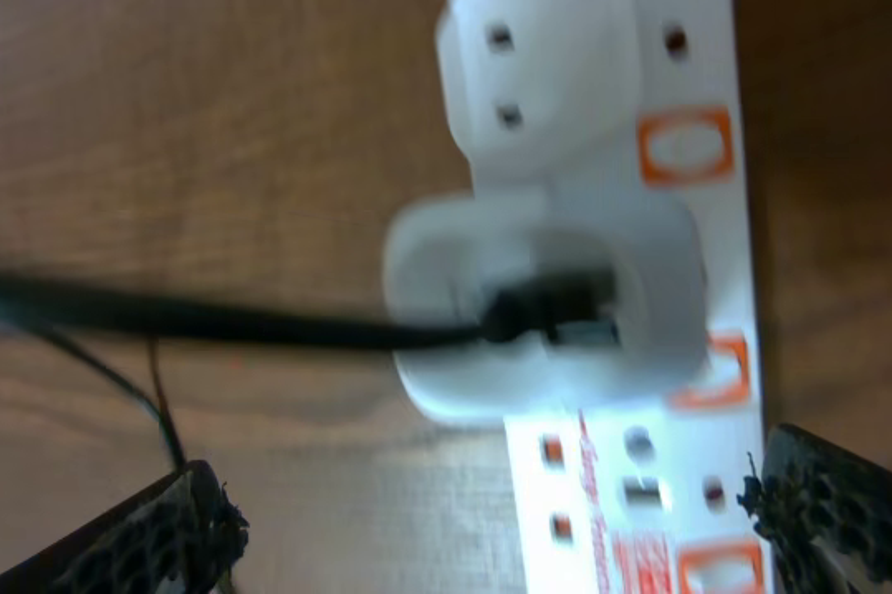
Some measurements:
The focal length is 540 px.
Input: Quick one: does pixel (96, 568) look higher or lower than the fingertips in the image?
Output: lower
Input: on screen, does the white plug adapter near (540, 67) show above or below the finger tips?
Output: above
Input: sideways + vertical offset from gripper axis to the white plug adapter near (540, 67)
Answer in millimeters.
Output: right: 16 mm, up: 67 mm
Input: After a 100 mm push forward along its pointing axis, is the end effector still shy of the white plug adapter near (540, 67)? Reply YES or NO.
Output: NO
